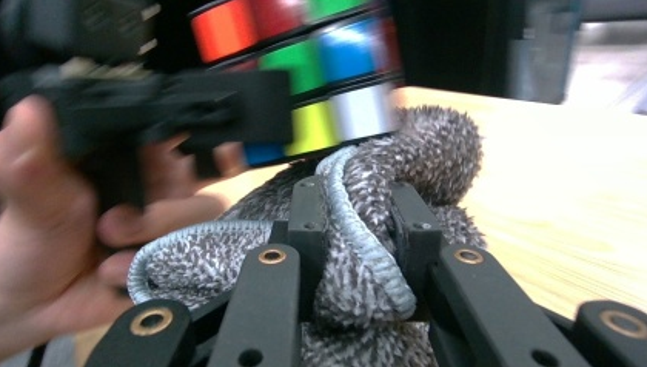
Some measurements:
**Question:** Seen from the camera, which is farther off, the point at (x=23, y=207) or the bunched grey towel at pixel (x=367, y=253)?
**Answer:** point at (x=23, y=207)

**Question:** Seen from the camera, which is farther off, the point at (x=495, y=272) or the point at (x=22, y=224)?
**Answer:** point at (x=22, y=224)

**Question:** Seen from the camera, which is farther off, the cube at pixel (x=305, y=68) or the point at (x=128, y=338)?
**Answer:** cube at pixel (x=305, y=68)

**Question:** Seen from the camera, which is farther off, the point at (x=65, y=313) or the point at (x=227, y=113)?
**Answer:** point at (x=65, y=313)

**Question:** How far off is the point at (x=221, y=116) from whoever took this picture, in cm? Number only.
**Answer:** 10

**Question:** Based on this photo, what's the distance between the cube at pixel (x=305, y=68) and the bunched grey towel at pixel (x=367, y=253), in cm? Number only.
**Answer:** 6

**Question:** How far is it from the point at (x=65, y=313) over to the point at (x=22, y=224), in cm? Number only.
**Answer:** 5

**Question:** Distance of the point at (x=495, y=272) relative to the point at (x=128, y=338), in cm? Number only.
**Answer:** 7

